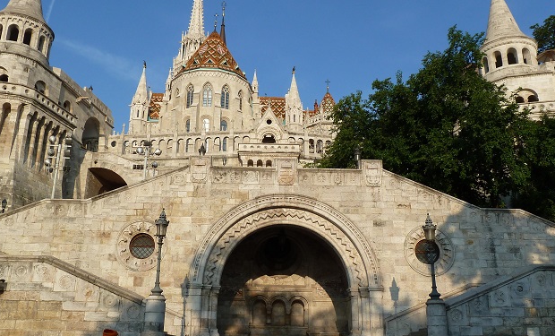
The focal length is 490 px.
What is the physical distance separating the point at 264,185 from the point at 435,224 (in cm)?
639

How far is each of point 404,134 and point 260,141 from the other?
2870 centimetres

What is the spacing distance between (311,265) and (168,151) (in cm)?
4147

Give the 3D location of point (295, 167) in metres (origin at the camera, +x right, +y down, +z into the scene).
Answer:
(0.69, -0.04, 18.24)

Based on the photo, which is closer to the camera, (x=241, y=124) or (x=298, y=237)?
(x=298, y=237)

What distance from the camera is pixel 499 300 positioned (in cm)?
1368

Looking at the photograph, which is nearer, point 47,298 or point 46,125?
point 47,298

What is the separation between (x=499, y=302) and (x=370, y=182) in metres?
6.16

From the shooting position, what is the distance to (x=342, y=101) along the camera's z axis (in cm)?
2825

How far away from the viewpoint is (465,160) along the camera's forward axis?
22.9 m

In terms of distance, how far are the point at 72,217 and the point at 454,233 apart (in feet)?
44.9

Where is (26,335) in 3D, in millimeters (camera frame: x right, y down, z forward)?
(-6754, 4501, 13078)

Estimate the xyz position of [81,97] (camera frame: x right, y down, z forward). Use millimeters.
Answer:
(-18636, -6739, 45963)

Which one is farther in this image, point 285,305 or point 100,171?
point 100,171

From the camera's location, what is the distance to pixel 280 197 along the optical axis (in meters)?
17.8

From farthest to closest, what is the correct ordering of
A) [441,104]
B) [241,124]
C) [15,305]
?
[241,124]
[441,104]
[15,305]

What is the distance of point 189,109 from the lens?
219 feet

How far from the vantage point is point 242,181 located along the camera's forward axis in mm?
18017

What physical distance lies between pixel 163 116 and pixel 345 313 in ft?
185

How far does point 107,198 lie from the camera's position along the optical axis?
1762cm

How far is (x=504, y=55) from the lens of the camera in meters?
44.9

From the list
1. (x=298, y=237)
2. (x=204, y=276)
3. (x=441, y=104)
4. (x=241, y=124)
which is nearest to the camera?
(x=204, y=276)

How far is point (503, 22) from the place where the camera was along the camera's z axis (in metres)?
46.2
